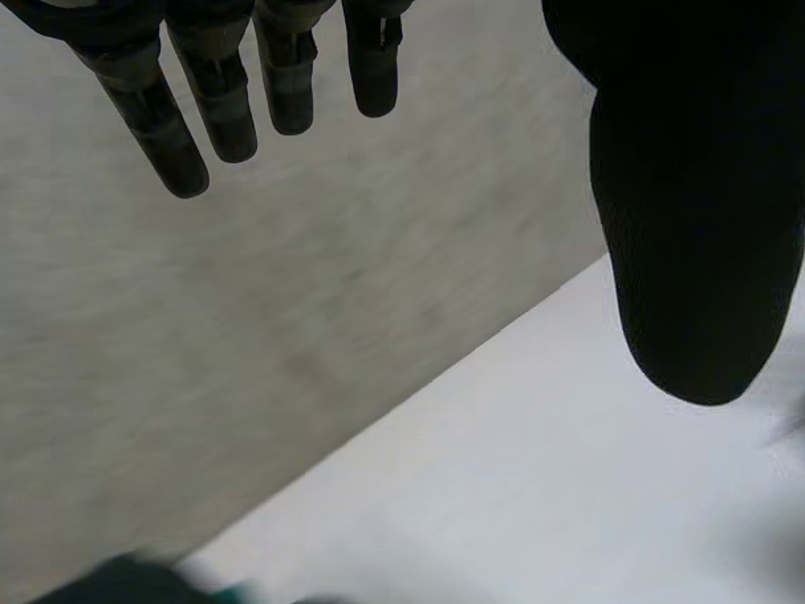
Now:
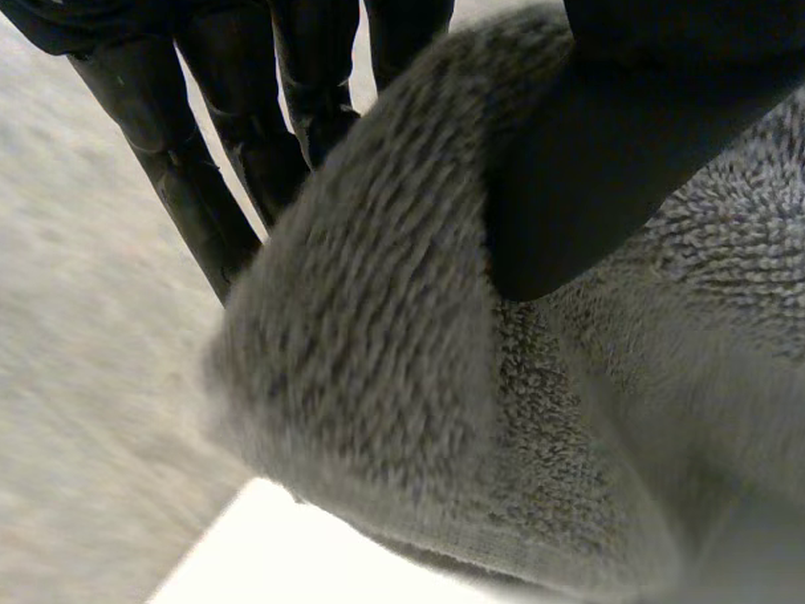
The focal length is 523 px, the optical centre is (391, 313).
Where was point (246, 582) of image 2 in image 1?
[375, 506]
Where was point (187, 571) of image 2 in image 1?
[305, 485]
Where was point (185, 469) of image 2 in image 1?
[321, 391]
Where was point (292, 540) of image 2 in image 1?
[430, 480]
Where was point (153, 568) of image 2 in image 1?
[273, 473]
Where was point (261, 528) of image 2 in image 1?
[391, 464]
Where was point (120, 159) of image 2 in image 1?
[332, 87]
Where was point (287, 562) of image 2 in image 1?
[424, 497]
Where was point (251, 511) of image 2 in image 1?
[377, 447]
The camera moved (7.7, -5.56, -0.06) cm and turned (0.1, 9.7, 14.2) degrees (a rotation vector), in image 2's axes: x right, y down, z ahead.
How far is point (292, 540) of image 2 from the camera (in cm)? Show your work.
Match in image 1: (430, 480)
Lens distortion: small
Without the rotation = (430, 480) rotated by (-0.1, -9.7, -14.2) degrees = (382, 476)
Parallax in x = 382 - 292 = 90 px
Pixels from centre = 382 - 391 = -9 px
Depth = (focal length × move right - pixels from centre × move ahead) / parallax = (523 × 7.7 - (-9) × (-0.06)) / 90 = (4027.1 - 0.54) / 90 = 4026.56 / 90 = 44.7 cm
